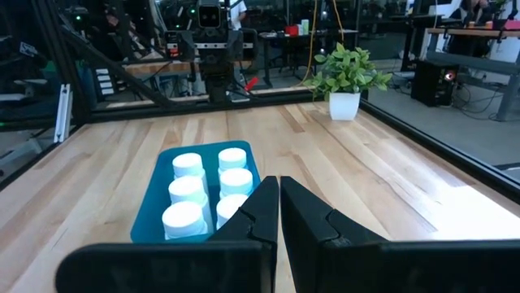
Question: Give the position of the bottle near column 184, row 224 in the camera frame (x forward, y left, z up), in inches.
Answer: (8.5, 2.4, -2.5)

